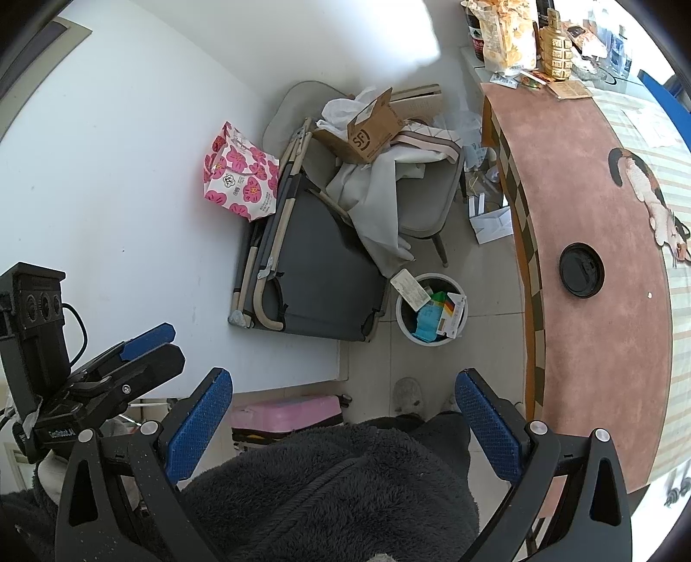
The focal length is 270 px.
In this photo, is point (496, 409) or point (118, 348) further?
point (118, 348)

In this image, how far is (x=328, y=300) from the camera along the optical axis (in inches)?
33.47

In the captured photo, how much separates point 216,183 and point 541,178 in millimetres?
642

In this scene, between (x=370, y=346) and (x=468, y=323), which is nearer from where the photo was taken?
(x=468, y=323)

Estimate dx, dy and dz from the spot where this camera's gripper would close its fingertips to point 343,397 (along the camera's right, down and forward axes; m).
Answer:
(0.003, 0.435, 1.009)

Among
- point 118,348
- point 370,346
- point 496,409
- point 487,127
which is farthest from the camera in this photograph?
point 370,346

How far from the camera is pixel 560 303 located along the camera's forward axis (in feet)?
1.032

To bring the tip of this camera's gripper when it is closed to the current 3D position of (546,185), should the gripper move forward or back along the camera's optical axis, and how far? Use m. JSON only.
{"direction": "forward", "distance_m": 0.216}

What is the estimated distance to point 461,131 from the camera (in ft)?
2.335

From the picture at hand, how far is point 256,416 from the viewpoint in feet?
2.745

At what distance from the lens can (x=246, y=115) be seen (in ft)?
2.209

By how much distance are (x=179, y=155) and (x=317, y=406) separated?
96.6 cm

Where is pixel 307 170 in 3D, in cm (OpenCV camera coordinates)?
(-10.7, -36.2, 73.0)

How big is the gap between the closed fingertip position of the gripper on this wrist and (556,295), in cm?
38.6

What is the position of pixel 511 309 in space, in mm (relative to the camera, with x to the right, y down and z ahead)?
(691, 69, 933)

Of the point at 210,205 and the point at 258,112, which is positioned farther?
the point at 258,112

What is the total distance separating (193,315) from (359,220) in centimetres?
55.2

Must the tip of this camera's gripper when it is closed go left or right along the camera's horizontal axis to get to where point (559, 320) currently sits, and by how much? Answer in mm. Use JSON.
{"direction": "right", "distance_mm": 336}

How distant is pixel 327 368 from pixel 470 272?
73.0cm

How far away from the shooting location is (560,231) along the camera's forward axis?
327 millimetres

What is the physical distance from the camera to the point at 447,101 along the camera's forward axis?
0.724 m

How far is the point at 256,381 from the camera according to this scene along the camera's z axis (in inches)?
27.95

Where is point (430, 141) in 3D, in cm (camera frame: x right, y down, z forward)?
(26.0, -45.0, 67.0)

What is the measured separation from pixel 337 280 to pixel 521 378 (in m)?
0.833

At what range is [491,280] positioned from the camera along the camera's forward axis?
99.7cm

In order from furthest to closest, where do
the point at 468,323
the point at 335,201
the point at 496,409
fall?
the point at 468,323 > the point at 335,201 > the point at 496,409

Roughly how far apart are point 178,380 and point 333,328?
548 mm
